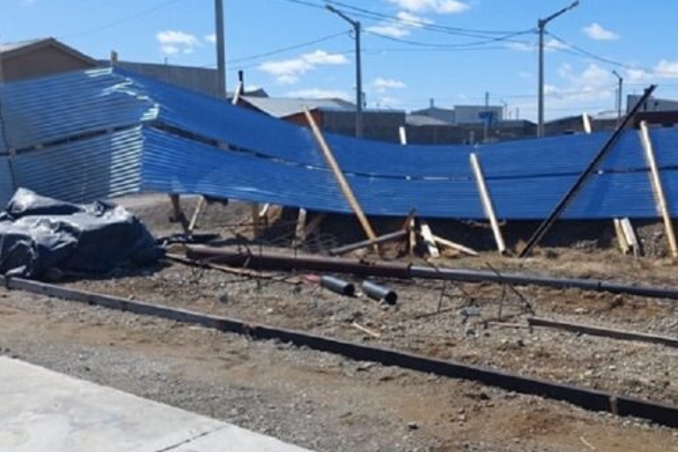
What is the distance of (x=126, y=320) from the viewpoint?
876 cm

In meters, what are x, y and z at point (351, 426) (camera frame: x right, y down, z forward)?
(0.08, 1.35, 5.22)

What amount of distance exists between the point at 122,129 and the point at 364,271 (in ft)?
27.3

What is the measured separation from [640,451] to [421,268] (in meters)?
5.83

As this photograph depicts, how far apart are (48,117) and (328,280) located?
10.1m

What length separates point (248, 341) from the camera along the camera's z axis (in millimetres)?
7694

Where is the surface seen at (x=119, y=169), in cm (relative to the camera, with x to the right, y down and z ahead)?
(-443, -112, 1621)

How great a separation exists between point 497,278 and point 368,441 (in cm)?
536

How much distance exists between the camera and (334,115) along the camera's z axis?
52.9 m

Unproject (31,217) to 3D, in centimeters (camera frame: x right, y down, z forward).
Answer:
(-458, -12, 1197)

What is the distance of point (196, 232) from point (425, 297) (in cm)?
778

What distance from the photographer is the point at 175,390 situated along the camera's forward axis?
6084mm

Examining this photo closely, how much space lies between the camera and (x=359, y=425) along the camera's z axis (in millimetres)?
5247

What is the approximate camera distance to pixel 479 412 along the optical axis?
5.53 meters

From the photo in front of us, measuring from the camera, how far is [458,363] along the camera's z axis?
6.50 m

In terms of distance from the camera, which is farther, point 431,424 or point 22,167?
point 22,167

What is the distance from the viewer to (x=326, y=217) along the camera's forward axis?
16.8 metres

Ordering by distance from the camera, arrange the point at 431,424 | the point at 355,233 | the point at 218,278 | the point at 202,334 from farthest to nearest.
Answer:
the point at 355,233
the point at 218,278
the point at 202,334
the point at 431,424

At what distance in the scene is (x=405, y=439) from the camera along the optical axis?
4.99 meters

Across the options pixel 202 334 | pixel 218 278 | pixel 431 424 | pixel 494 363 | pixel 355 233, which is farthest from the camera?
pixel 355 233

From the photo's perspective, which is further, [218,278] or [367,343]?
[218,278]

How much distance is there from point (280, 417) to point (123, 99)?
13.2 meters

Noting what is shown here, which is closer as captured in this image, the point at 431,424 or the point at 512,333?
the point at 431,424
